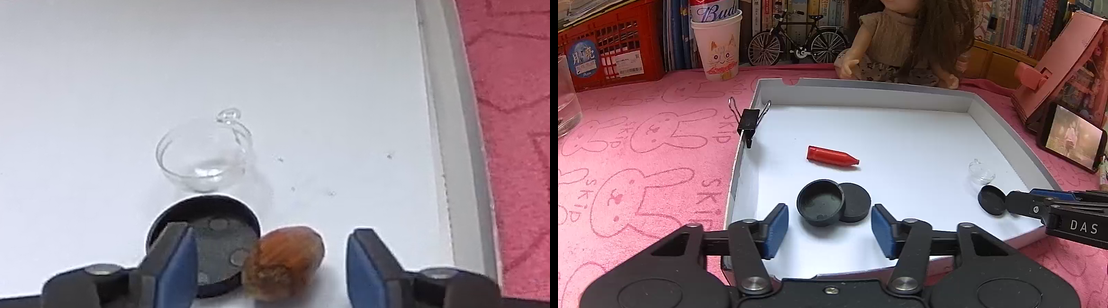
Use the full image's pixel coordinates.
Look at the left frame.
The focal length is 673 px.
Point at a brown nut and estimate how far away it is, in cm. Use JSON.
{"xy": [284, 262], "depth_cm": 17.2}
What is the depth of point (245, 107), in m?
0.242
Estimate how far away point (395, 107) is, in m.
0.234
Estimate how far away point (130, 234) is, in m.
0.201
